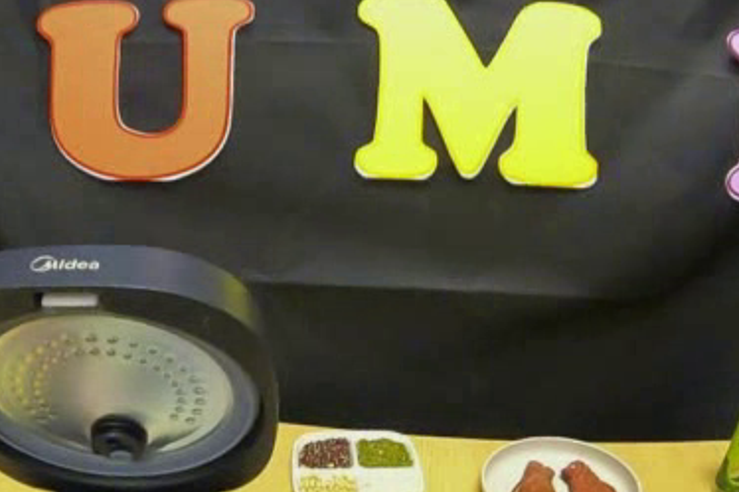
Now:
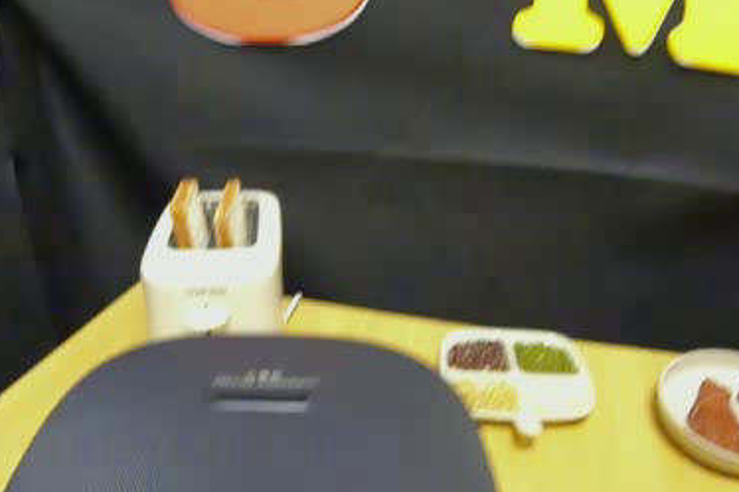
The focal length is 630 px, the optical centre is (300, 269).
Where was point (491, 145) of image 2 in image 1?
[334, 267]
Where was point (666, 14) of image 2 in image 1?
[497, 139]
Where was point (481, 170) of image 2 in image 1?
[327, 290]
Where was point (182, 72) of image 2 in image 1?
[64, 206]
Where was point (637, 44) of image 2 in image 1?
[469, 169]
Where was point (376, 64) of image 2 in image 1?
[235, 196]
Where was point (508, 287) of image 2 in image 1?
[354, 392]
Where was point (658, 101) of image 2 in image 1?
[491, 219]
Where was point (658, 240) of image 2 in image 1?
[493, 340]
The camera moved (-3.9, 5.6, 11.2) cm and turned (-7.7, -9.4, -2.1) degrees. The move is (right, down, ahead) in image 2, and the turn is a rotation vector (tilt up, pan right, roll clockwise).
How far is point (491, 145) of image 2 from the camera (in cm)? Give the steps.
In image 1: (334, 267)
Lens distortion: too large to triangulate
Depth by eye ≈ 71.3 cm
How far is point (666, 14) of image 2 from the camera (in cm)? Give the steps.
In image 1: (497, 139)
Lens distortion: too large to triangulate
Depth by eye ≈ 59.7 cm
